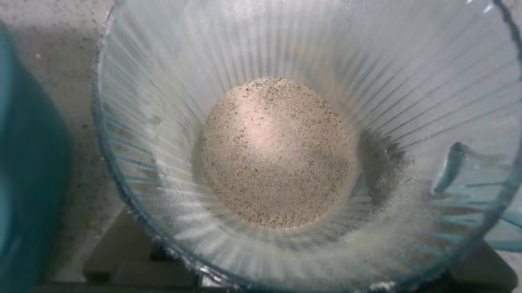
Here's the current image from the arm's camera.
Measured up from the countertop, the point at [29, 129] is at 60 millimeters.
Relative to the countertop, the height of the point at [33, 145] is 53 millimeters.
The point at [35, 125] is 55 millimeters above the countertop.
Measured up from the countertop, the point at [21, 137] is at 64 millimeters.
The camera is 173 millimeters above the countertop.
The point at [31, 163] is 52 millimeters above the countertop.
